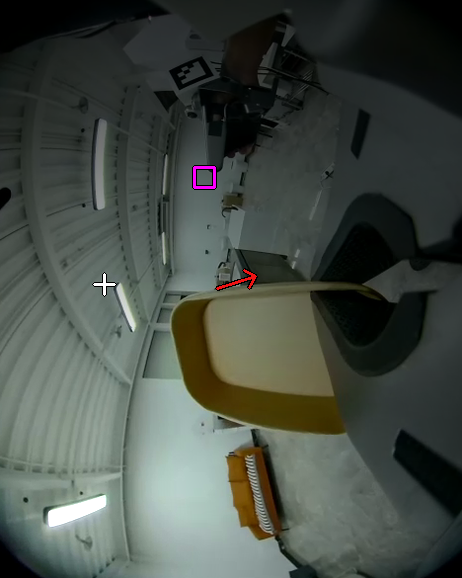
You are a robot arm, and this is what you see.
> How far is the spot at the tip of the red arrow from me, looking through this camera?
4.2 ft.
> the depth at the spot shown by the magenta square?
14.7 ft.
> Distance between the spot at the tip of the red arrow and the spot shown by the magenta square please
16.6 ft.
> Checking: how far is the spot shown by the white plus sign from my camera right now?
7.4 ft.
